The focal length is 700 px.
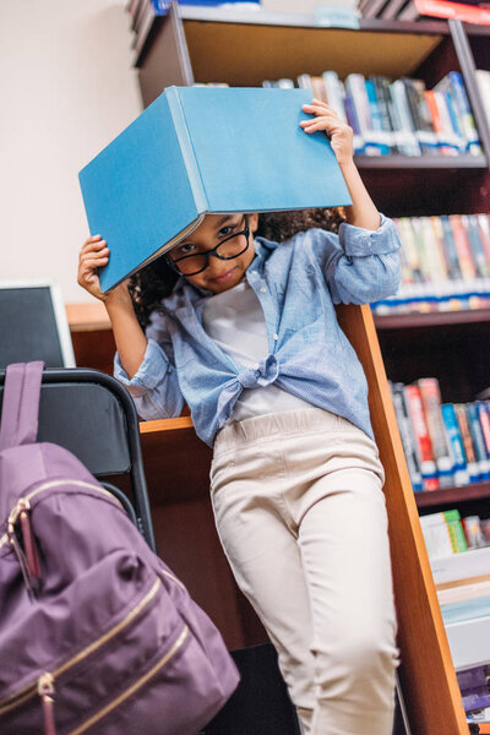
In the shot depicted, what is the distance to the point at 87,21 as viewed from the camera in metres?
2.01

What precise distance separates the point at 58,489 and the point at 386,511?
0.58m

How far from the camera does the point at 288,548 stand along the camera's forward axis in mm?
1065

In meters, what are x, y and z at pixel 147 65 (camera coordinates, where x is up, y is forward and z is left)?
(0.82, 1.90, 0.26)

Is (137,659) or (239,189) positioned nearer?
(137,659)

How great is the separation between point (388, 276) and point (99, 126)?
1142mm

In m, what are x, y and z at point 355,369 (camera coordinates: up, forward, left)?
(0.00, 1.17, -0.18)

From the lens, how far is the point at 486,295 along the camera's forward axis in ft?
5.64

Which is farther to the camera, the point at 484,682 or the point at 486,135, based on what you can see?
the point at 486,135

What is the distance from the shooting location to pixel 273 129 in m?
1.08

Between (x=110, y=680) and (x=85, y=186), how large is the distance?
773mm

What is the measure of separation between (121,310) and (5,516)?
0.51 metres

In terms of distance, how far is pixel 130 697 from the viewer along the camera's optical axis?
29.0 inches

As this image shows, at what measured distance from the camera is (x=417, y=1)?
1.88 metres

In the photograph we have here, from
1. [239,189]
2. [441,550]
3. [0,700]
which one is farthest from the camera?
[441,550]

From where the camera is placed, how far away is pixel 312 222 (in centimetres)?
132

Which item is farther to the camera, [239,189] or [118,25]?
[118,25]

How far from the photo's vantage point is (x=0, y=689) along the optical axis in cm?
70

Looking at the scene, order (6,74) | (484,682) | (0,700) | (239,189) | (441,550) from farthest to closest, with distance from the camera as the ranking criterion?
(6,74) → (441,550) → (484,682) → (239,189) → (0,700)

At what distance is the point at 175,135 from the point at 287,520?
60 centimetres

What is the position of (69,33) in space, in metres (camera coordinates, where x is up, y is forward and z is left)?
(0.95, 1.98, 0.50)

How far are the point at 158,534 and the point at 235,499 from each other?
22.0 inches

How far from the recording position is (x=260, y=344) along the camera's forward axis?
119 centimetres
